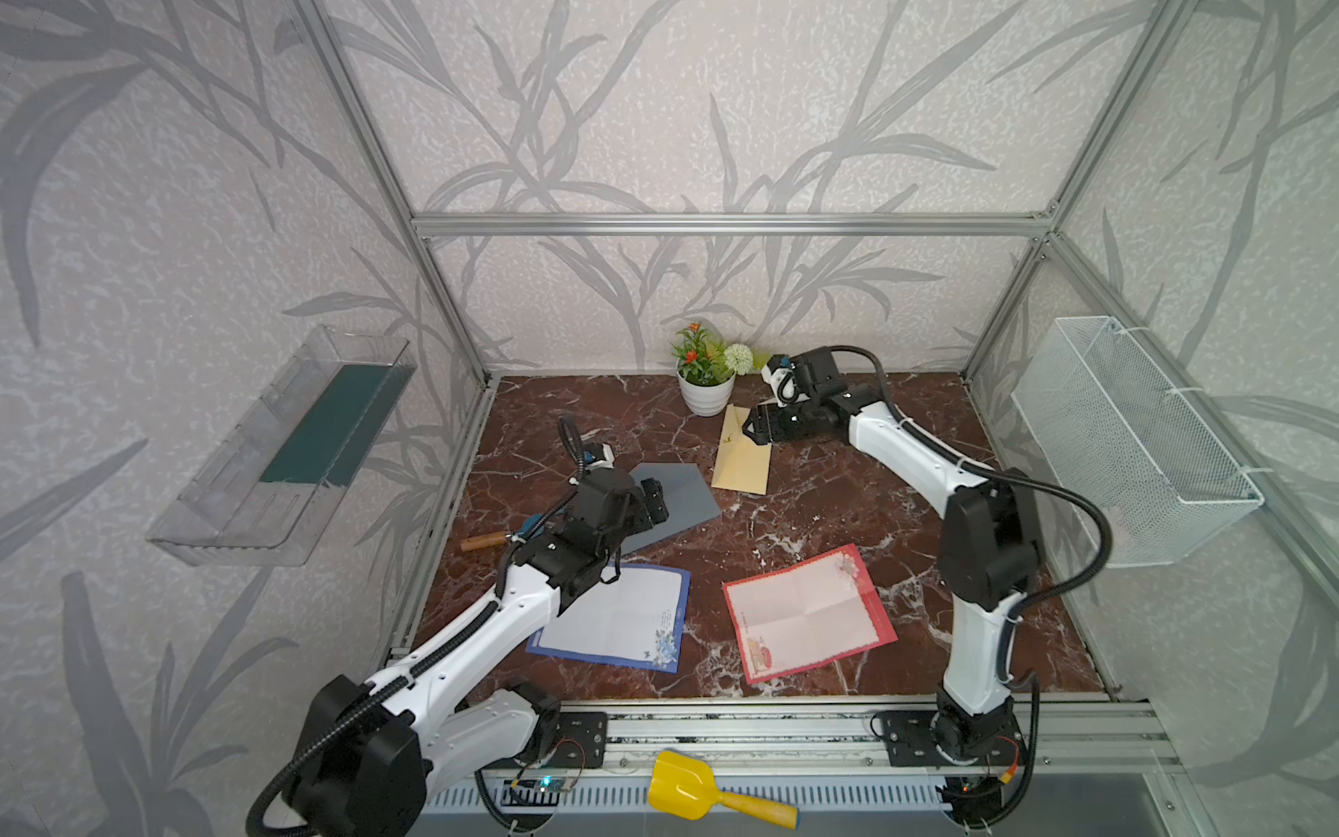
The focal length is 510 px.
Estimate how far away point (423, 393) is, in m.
1.04
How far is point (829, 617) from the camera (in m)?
0.87
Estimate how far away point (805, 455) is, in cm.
108.2
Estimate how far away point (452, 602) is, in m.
0.89
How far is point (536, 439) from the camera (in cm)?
111.3
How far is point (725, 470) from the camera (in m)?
1.06
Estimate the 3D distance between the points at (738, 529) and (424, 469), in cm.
64.3
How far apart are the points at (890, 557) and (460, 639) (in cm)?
73.9
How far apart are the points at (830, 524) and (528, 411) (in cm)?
70.1
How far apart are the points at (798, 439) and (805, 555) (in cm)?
23.2
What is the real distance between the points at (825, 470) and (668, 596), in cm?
41.0
